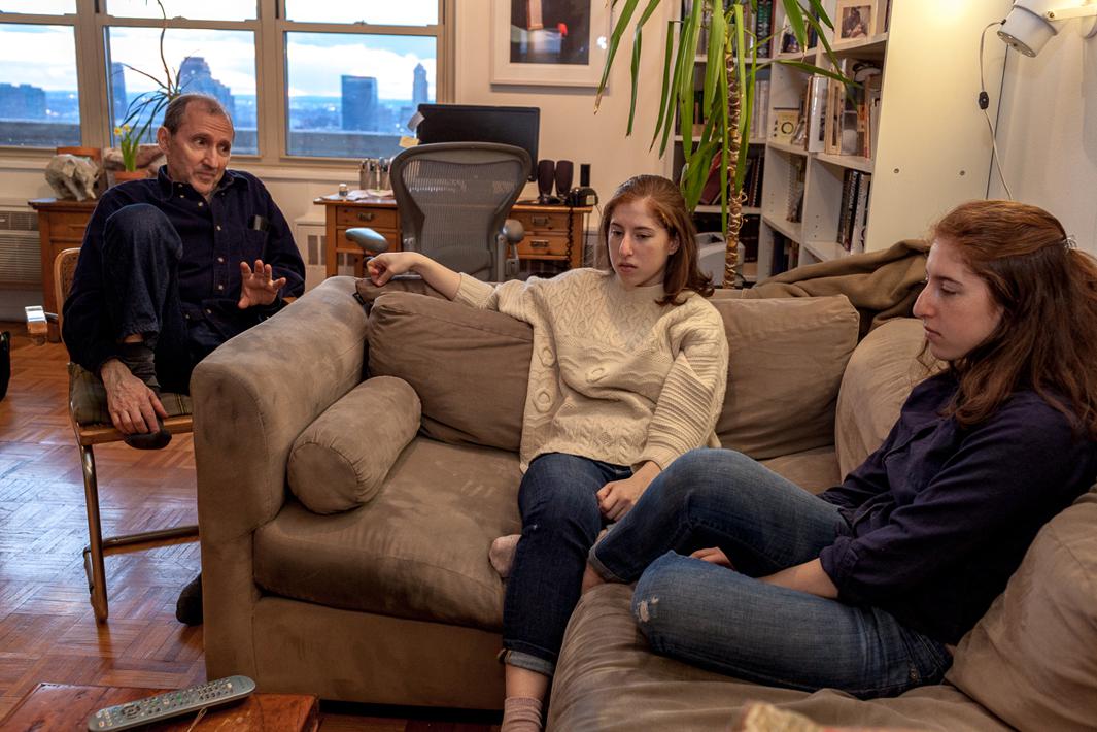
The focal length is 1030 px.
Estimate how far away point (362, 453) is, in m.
1.823
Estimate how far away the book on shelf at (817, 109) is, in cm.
354.1
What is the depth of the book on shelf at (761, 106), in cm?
453.9
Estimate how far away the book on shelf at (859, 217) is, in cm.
319.5
